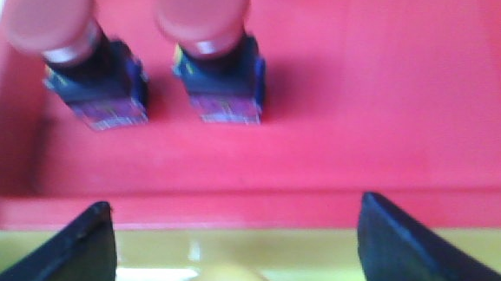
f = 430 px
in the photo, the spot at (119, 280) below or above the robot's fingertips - Below.
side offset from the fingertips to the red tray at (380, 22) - Right 82 mm.
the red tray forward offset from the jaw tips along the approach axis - 156 mm.
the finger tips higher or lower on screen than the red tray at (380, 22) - Lower.
